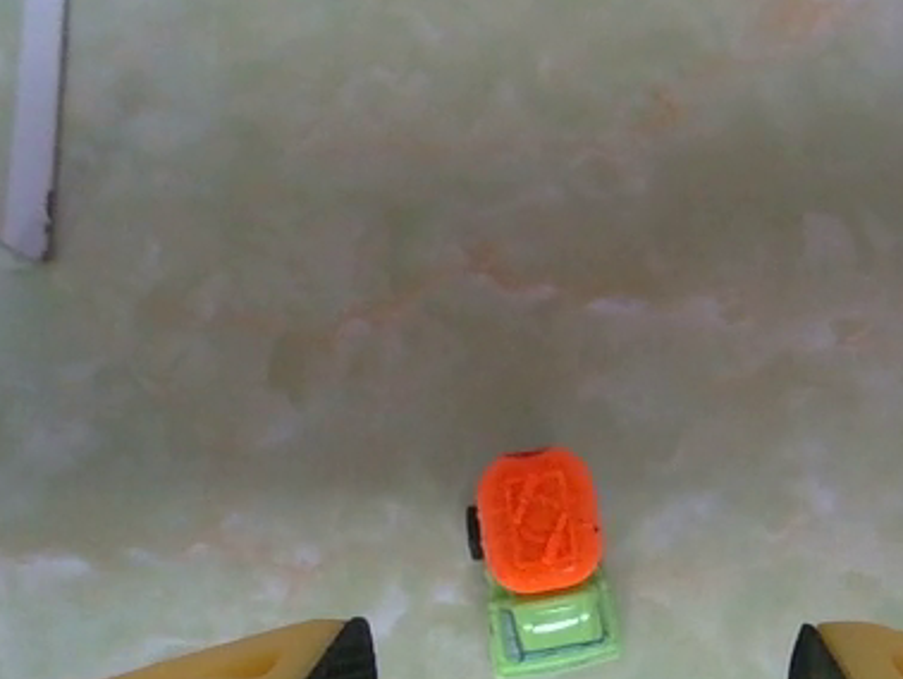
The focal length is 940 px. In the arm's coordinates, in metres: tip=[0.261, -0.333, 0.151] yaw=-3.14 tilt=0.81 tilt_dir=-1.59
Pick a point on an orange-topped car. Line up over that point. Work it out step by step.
Orange-topped car: pixel (533, 522)
Spot straight below the gripper: (575, 608)
Offset right in the image ≈ -0.009 m
Offset up in the image ≈ 0.017 m
Image right, in the arm's axes = (cos(yaw), sin(yaw)) = (cos(-3.14), sin(-3.14)) = (-1.000, -0.002)
Image up, in the arm's axes = (-sin(yaw), cos(yaw)) = (0.002, -1.000)
Move = offset right · image right + offset up · image up = -0.009 · (-1.000, -0.002) + 0.017 · (0.002, -1.000) = (0.009, -0.017) m
Target = tip + move = (0.261, -0.333) + (0.009, -0.017) = (0.270, -0.350) m
Distance to move = √(0.009² + (-0.017)²) = 0.019 m
Already lined up (within 0.02 m)? 0.019 < 0.02, so yes
